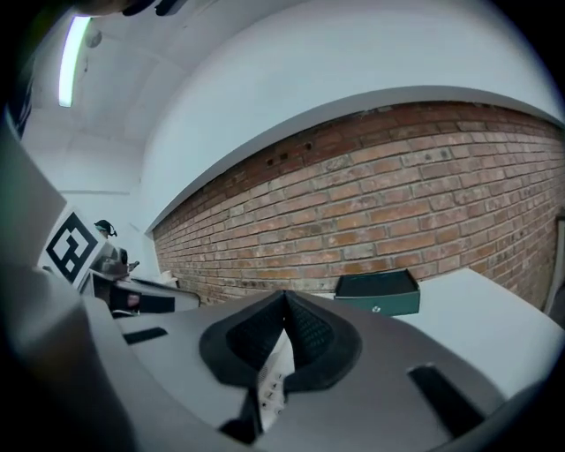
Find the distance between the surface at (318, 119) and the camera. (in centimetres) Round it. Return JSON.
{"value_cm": 42}

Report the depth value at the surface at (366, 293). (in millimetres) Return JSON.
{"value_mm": 321}

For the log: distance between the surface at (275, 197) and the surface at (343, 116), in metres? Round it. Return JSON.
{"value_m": 0.47}

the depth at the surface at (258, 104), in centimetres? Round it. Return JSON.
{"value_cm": 46}

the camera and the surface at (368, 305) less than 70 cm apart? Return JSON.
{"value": true}

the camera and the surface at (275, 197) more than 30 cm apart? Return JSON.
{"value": true}

